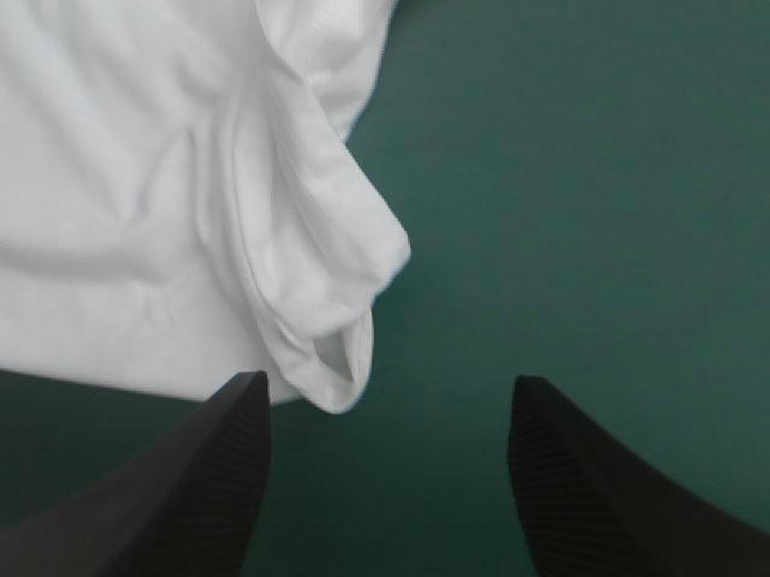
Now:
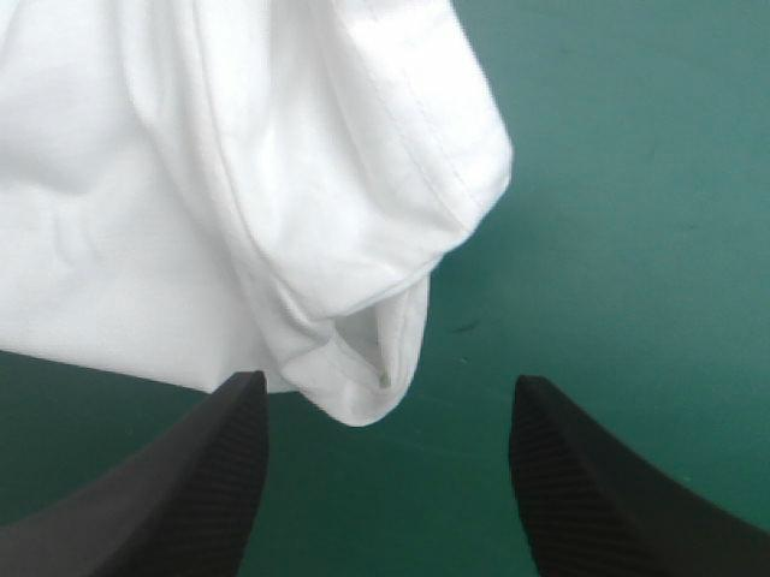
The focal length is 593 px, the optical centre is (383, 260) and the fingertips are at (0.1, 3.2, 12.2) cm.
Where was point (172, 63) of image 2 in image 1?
[219, 212]
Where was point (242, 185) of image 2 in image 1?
[257, 270]
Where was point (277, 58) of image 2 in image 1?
[274, 206]
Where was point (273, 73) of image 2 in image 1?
[273, 213]
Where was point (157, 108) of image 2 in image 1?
[210, 236]
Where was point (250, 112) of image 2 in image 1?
[261, 232]
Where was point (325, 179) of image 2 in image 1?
[303, 264]
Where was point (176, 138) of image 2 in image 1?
[220, 251]
